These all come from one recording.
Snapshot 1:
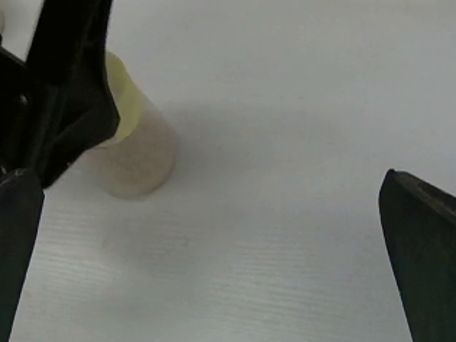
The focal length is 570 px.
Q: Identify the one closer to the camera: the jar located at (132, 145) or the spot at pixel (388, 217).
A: Between the jar located at (132, 145) and the spot at pixel (388, 217), the one that comes first in depth is the spot at pixel (388, 217).
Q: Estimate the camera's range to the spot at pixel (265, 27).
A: From the viewpoint of this photo, the spot at pixel (265, 27) is 42cm away.
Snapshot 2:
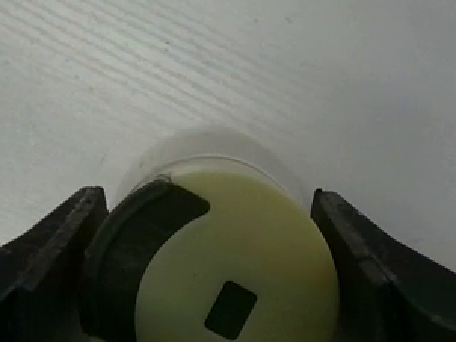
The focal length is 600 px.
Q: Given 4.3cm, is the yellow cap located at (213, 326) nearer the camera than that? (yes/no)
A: No.
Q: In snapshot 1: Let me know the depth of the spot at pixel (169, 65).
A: Relative to the camera, the spot at pixel (169, 65) sits at a depth of 42cm.
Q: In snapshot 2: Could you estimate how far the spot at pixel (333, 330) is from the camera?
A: Looking through the camera, the spot at pixel (333, 330) is about 11cm away.
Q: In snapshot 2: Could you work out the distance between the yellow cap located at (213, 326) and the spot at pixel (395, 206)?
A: From the yellow cap located at (213, 326) to the spot at pixel (395, 206) it is 13cm.
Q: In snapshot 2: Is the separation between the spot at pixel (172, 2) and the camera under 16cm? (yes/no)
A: No.
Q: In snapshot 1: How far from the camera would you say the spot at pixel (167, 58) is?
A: The spot at pixel (167, 58) is at a depth of 42cm.
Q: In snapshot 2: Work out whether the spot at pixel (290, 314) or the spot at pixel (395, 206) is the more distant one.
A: Seen from the camera, of the spot at pixel (290, 314) and the spot at pixel (395, 206) the further one is the spot at pixel (395, 206).
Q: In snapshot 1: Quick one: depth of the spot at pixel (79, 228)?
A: By my estimate, the spot at pixel (79, 228) is 38cm from the camera.
